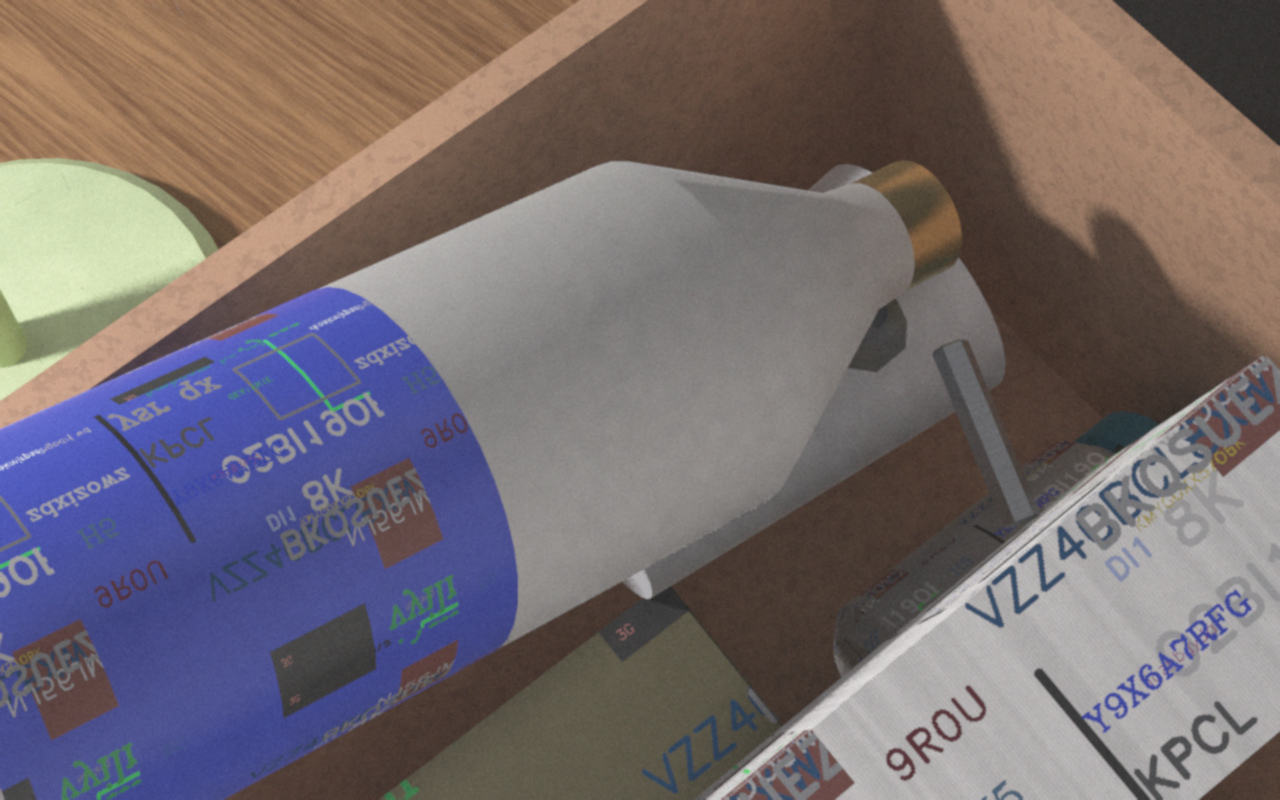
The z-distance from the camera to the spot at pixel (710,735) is six hundred forty-six millimetres.
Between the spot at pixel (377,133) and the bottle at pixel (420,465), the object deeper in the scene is the spot at pixel (377,133).
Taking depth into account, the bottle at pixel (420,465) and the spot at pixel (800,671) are two hundred thirty millimetres apart.
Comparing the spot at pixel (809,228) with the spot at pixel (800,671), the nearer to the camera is the spot at pixel (809,228).
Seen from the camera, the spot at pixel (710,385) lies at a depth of five hundred thirty-six millimetres.
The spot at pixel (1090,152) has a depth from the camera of six hundred twenty-nine millimetres.
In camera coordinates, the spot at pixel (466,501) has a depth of five hundred five millimetres.
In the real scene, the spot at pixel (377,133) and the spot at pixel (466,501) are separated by three hundred twenty-two millimetres, point to point.
